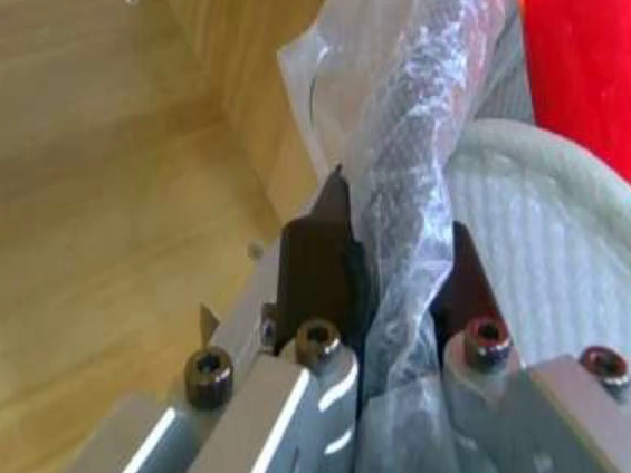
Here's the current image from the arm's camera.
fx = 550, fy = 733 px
(1) What's the depth to the point at (408, 49)?
Solution: The camera is 13.0 cm from the point at (408, 49).
(2) What depth does the camera see the point at (381, 434) at?
Solution: Roughly 10.0 cm from the viewpoint.
(3) Find the distance between the point at (408, 49) and the point at (297, 282).
Solution: About 5.1 cm, straight-line.
(4) depth of the point at (297, 282)
Solution: 11.4 cm or so.
(5) Need to know the nearer one: the point at (555, 98) or the point at (110, 124).
Solution: That would be the point at (555, 98).
(6) Depth estimate for the point at (573, 57), please.
Solution: That's 17.9 cm.
(7) how far away is the point at (221, 282) from the camera in this shot
Solution: About 40.5 cm.
(8) How far is the point at (110, 124) away from the point at (381, 434)?
Solution: My estimate is 38.8 cm.
